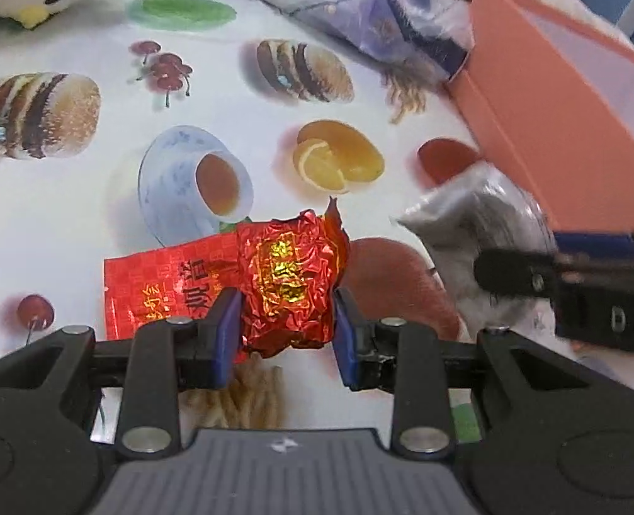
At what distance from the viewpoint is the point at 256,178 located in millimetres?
288

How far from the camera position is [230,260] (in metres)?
0.170

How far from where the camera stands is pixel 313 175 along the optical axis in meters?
0.307

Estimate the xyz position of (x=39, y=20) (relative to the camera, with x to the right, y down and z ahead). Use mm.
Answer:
(-230, -190, 304)

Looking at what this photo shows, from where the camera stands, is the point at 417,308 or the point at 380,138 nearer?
the point at 417,308

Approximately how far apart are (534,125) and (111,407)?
0.337 m

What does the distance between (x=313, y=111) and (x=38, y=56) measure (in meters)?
0.223

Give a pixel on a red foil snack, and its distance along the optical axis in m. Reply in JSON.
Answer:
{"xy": [288, 279], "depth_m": 0.157}

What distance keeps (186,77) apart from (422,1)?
0.241m

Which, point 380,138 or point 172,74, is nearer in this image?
point 172,74

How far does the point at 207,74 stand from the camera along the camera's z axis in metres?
0.336

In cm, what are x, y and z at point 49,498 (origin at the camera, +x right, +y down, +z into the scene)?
(-3.3, 3.2, 4.7)

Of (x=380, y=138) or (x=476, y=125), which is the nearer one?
(x=380, y=138)

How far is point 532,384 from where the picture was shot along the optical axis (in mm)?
90

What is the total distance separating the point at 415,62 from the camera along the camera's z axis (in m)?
0.413

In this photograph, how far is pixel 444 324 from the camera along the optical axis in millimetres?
259

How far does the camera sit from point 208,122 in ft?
1.005

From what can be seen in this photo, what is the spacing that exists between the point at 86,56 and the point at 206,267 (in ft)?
0.808
